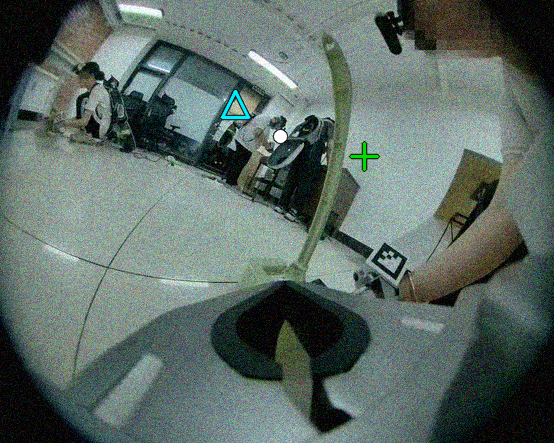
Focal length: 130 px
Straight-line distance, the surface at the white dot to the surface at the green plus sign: 2.40 m.
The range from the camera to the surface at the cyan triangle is 2.52 m.
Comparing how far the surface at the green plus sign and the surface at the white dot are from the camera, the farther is the surface at the white dot.
